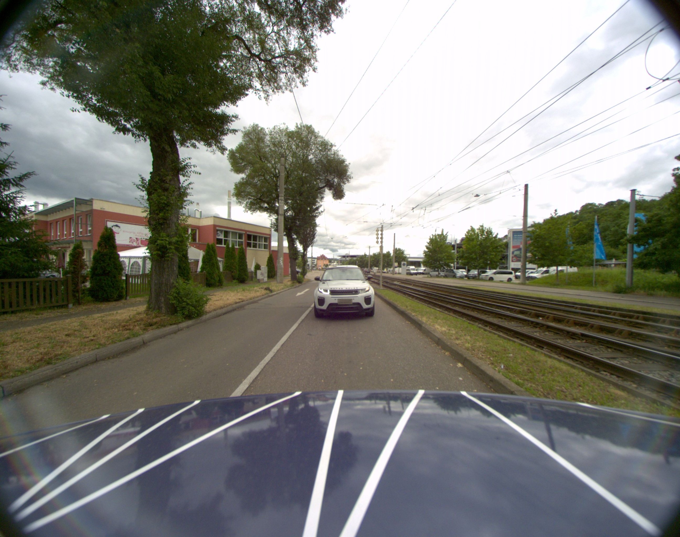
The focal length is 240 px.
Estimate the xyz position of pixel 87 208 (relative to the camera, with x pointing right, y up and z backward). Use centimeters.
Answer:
(-2150, 528, -2025)

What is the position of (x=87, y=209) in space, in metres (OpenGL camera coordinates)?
(-21.46, 5.19, -20.21)

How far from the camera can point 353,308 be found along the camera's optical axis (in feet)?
21.4

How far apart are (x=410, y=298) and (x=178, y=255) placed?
11.4m

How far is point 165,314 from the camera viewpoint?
6.44 meters

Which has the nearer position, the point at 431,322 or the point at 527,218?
the point at 431,322

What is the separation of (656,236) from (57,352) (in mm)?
29725

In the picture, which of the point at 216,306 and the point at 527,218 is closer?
the point at 216,306

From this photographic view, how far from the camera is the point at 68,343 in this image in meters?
4.71

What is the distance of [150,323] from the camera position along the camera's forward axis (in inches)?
238

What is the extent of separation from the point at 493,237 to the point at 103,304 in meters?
41.8

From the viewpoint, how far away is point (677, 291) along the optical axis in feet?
51.7

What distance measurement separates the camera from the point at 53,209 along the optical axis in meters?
22.1

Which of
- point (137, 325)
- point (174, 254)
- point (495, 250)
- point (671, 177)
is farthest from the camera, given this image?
point (495, 250)

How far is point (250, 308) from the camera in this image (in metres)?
10.4

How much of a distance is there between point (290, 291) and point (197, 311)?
1087 cm

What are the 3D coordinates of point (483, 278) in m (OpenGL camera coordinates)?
(22.88, -1.17, -38.52)

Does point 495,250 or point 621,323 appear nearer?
point 621,323

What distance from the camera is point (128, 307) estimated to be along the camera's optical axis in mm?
9729

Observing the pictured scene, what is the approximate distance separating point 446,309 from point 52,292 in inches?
572

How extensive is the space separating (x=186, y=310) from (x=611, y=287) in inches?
1118

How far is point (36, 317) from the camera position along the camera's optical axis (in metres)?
7.18

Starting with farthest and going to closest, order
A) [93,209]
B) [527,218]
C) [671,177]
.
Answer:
[527,218] → [93,209] → [671,177]
